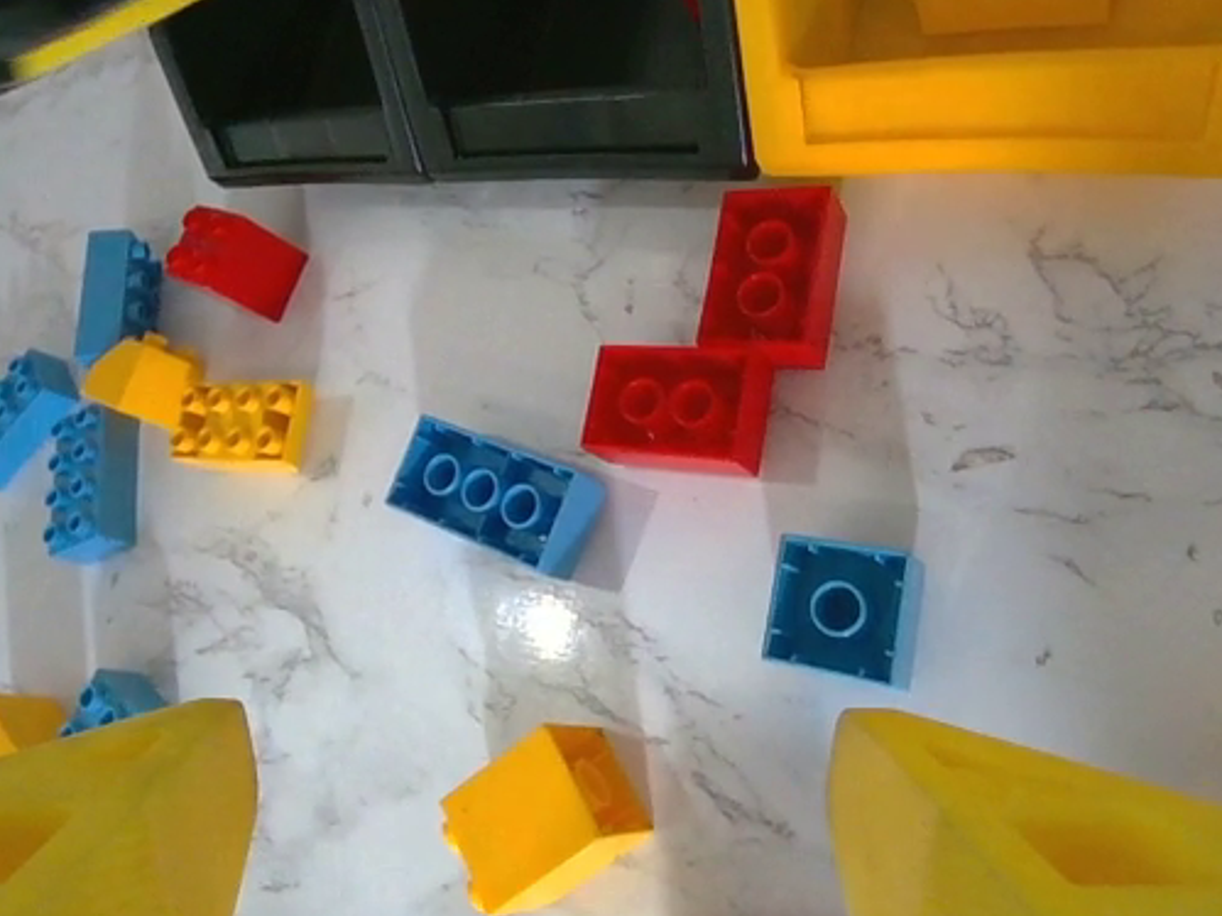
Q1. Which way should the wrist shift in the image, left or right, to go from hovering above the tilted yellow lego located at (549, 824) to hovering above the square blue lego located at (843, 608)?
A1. Right.

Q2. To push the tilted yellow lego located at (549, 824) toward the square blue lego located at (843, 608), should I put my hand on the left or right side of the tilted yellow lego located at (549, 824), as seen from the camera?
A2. Left.

